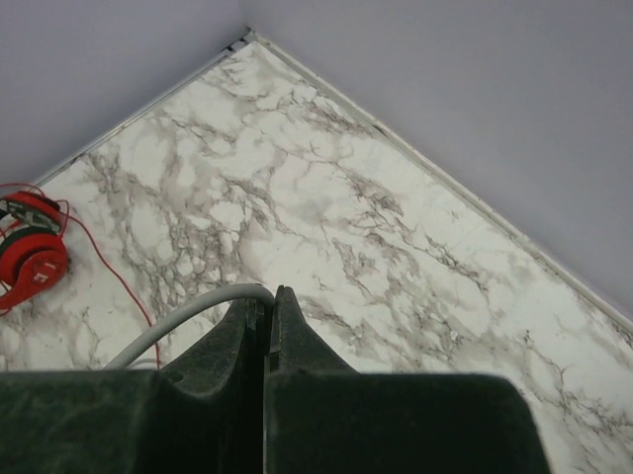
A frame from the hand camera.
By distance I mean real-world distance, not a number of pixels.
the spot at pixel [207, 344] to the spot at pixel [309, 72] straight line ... 71.3 cm
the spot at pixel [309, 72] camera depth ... 73.3 cm
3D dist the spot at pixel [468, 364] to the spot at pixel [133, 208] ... 51.3 cm
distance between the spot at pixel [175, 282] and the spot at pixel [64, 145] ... 36.0 cm
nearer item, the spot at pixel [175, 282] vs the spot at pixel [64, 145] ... The spot at pixel [175, 282]
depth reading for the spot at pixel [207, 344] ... 8.9 cm
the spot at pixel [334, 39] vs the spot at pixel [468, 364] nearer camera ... The spot at pixel [468, 364]
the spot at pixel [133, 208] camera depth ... 64.0 cm
